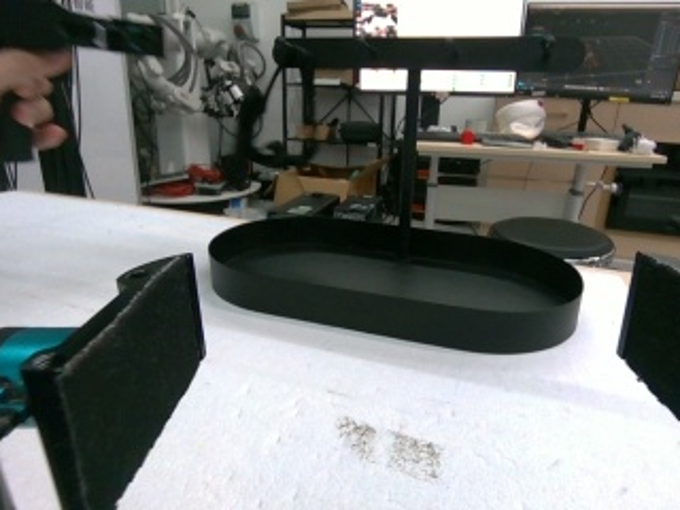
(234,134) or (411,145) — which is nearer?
(411,145)

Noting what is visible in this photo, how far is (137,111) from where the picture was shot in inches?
113.48

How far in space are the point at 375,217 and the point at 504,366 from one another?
1746mm

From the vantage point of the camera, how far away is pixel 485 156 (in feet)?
4.61

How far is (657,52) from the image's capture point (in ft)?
4.94

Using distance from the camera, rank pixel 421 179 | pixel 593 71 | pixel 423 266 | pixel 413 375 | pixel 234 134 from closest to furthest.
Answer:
pixel 413 375 → pixel 423 266 → pixel 593 71 → pixel 421 179 → pixel 234 134

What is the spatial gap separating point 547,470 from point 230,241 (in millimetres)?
315

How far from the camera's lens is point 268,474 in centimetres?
19.7

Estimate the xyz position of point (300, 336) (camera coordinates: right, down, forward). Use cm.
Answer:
(-2.6, 5.4, 30.7)

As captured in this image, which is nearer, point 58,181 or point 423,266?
point 423,266

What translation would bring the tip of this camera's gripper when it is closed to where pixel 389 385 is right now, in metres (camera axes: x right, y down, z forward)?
(0.014, 0.067, 0.146)

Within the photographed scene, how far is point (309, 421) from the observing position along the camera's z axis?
0.754 feet

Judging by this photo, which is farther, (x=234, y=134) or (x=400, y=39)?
(x=234, y=134)

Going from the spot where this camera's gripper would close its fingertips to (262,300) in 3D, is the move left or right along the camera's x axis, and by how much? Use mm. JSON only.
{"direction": "left", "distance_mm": 69}

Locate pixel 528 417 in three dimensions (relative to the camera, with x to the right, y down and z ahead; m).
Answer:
(0.097, 0.084, 0.233)

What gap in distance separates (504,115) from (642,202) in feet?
3.60

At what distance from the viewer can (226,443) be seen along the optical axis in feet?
0.70

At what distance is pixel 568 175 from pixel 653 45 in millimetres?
895

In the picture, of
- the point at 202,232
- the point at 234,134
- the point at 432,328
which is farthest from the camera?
the point at 234,134

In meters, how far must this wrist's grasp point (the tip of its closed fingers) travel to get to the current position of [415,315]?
0.19

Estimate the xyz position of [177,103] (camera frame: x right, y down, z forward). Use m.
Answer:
(-0.952, -0.895, 2.751)

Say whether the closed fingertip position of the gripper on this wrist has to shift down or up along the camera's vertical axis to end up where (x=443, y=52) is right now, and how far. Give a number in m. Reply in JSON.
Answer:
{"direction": "up", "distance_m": 0.161}

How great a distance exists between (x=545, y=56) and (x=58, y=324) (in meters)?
0.39

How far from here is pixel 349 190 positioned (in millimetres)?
2676

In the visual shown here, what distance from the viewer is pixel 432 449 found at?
0.694 ft

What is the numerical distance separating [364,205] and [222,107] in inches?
58.71

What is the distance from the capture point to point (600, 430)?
22.4 cm
